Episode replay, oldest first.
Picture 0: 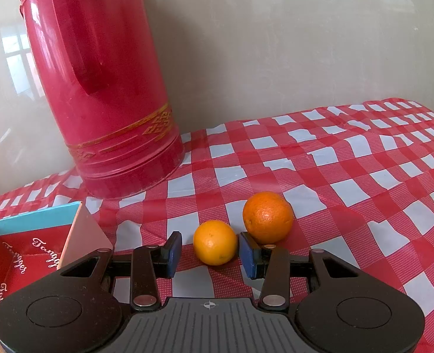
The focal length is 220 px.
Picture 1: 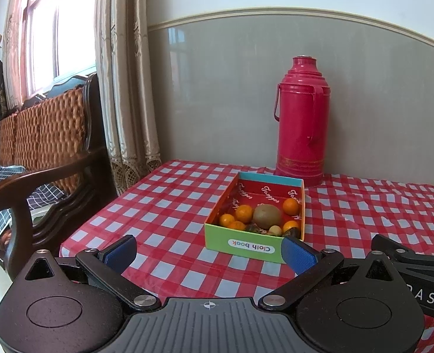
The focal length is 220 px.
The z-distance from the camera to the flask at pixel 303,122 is 52 centimeters.
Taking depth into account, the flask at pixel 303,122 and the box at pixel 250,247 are 35 centimeters apart.
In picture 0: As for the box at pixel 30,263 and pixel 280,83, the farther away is pixel 280,83.
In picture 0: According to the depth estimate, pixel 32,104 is 28 centimeters from the camera.
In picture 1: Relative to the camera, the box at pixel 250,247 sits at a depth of 34 centimeters.
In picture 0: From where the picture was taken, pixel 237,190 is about 21 centimeters away.
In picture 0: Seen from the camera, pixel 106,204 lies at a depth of 23 centimeters.
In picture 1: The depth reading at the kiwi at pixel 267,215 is 41 centimeters.
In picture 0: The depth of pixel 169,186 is 24 centimeters.
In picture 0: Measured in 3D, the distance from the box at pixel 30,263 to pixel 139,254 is 19 centimeters.
